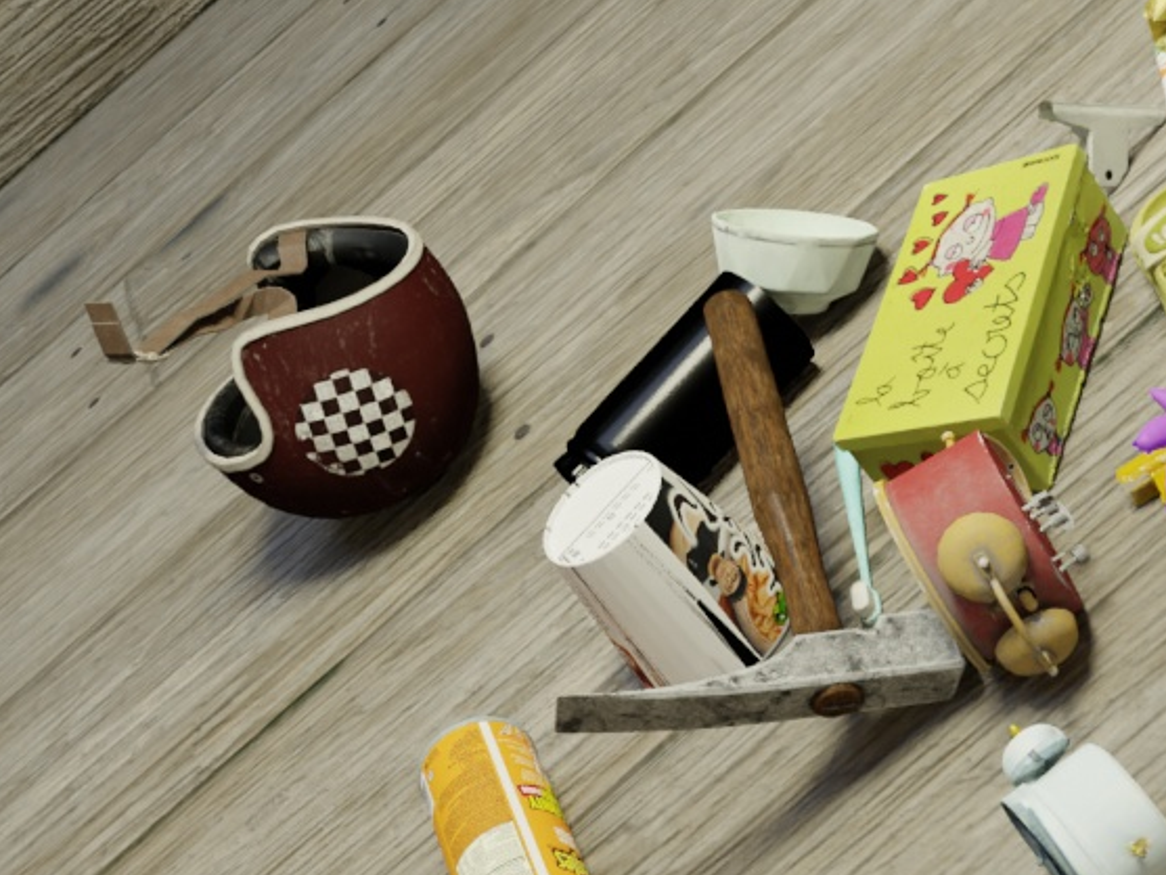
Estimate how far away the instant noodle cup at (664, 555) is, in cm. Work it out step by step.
Edge pixels: (590, 468), (750, 667)
Actual size parallel to the image plane ~ 15.5 cm
Size in pixels = sqrt((750 - 590)**2 + (667 - 468)**2) = 255 px
Focal length ~ 1920 px
Distance from the camera = focal length * actual size / size in pixels = 1920 * 15.5 / 255 = 116.7 cm
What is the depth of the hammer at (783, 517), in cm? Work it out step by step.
Edge pixels: (731, 288), (731, 726)
Actual size parallel to the image plane ~ 25.0 cm
Size in pixels = 726 - 288 = 438 px
Distance from the camera = focal length * actual size / size in pixels = 1920 * 25.0 / 438 = 109.6 cm
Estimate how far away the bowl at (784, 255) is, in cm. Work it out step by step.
Edge pixels: (711, 231), (875, 249)
Actual size parallel to the image plane ~ 11.6 cm
Size in pixels = sqrt((875 - 711)**2 + (249 - 231)**2) = 165 px
Distance from the camera = focal length * actual size / size in pixels = 1920 * 11.6 / 165 = 135.0 cm
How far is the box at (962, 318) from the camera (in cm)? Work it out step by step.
Edge pixels: (992, 165), (894, 476)
Actual size parallel to the image plane ~ 20.0 cm
Size in pixels = sqrt((992 - 894)**2 + (476 - 165)**2) = 326 px
Distance from the camera = focal length * actual size / size in pixels = 1920 * 20.0 / 326 = 117.8 cm
